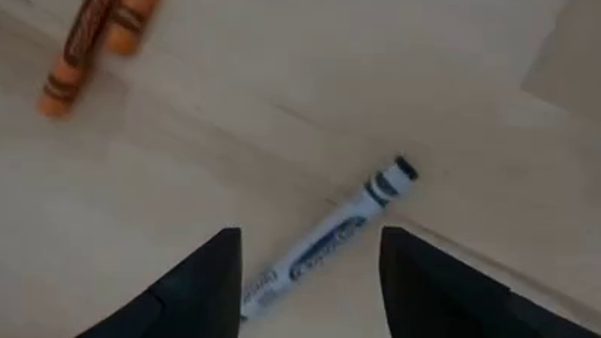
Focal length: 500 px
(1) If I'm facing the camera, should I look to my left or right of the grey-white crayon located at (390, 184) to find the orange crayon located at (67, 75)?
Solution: right
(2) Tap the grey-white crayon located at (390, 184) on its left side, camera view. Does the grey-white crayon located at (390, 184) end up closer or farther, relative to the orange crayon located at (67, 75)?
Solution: farther
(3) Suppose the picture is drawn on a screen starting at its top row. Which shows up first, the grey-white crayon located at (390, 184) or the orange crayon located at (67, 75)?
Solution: the orange crayon
